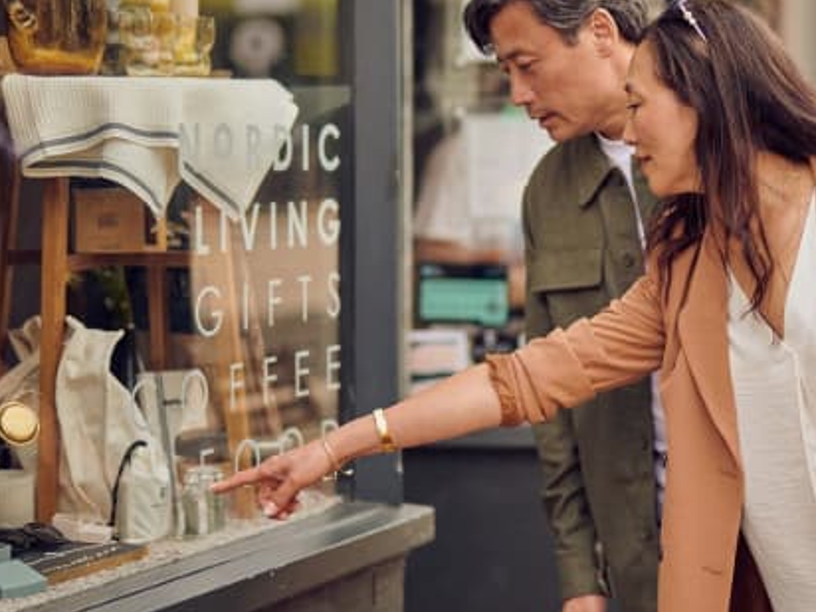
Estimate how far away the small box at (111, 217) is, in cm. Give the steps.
Endpoints: (72, 222), (150, 222)
Actual size ≈ 13.4 cm
Apparent size = 150 − 72 = 78 px
Focal length ≈ 1960 px
Depth = focal length × actual size ÷ apparent size = 1960 × 13.4 ÷ 78 = 336.7 cm
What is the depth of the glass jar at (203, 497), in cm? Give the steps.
Endpoints: (199, 465), (206, 536)
Actual size ≈ 12.7 cm
Apparent size = √((206 − 199)² + (536 − 465)²) = 71 px
Depth = focal length × actual size ÷ apparent size = 1960 × 12.7 ÷ 71 = 350.6 cm
